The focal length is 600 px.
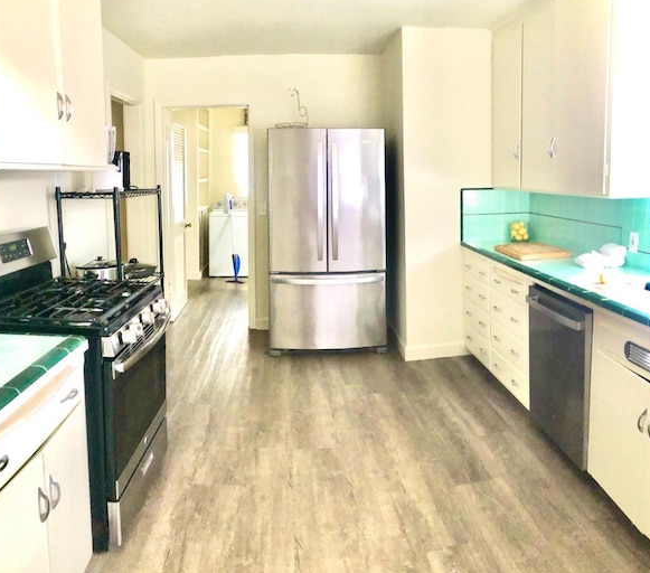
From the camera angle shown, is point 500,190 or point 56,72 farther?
point 500,190

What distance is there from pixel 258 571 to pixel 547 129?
271 cm

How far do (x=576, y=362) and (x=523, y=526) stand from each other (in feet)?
2.39

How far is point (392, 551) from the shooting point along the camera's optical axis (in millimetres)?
2216

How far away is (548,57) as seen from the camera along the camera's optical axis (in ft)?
10.8

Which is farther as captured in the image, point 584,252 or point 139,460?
point 584,252

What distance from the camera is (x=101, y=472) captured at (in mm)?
2123

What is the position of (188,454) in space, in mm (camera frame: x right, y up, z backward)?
(-680, -839, -2995)

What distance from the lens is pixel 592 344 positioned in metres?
2.50

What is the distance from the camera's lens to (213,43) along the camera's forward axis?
4.56 m

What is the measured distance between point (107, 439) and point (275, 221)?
8.38 feet

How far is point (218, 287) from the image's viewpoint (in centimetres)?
753

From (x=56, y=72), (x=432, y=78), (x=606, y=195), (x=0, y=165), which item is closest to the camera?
(x=0, y=165)

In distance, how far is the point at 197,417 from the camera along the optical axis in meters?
3.46

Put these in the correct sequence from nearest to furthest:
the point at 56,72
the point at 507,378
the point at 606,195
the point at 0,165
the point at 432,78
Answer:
1. the point at 0,165
2. the point at 56,72
3. the point at 606,195
4. the point at 507,378
5. the point at 432,78

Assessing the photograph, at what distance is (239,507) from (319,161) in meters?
2.60

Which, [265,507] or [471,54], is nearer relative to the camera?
[265,507]

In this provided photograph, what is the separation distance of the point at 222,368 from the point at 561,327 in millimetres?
2490

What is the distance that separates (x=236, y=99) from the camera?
5.08m

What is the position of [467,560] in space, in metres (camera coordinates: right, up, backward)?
(0.51, -0.98, -2.15)

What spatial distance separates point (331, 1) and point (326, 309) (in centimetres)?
209

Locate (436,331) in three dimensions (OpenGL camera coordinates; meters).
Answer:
(0.84, -0.34, -4.47)

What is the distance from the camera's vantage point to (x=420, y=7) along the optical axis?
3.68 metres
